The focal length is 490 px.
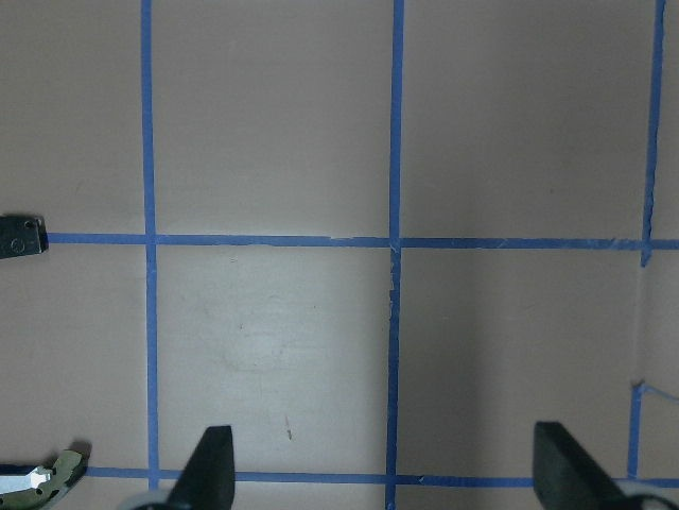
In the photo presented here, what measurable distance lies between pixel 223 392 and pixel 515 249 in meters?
0.323

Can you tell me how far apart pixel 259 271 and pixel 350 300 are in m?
0.094

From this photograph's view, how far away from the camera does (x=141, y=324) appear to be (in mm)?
491

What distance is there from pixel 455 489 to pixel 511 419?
0.301ft

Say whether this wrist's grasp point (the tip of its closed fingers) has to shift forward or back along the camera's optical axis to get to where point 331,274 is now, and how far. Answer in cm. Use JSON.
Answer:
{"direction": "forward", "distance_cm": 32.3}

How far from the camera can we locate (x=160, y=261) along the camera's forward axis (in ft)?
1.593

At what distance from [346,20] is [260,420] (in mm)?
399

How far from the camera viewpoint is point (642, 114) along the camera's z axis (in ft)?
1.525

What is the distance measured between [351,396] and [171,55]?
1.233ft

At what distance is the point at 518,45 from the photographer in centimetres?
46.2

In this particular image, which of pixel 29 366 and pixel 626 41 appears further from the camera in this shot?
pixel 29 366

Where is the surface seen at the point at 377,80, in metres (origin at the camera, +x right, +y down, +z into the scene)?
(0.031, -0.165, 0.467)

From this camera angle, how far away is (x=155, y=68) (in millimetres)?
471

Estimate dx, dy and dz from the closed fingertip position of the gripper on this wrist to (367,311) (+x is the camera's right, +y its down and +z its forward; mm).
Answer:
(11, -1, 325)

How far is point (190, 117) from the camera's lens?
1.554ft

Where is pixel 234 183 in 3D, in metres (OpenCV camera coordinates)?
(-0.106, -0.069, 0.478)

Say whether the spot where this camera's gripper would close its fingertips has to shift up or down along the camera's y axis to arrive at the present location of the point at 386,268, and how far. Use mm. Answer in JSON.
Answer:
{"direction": "up", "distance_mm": 45}

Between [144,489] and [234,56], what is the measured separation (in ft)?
1.456

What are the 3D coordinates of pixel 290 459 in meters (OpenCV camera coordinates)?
(-0.055, 0.209, 0.499)

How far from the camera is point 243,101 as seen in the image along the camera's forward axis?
0.472 m

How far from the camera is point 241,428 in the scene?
1.632 feet

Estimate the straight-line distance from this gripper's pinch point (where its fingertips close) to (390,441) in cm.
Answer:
36.1

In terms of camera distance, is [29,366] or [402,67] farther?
[29,366]

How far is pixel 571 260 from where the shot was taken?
0.477 metres
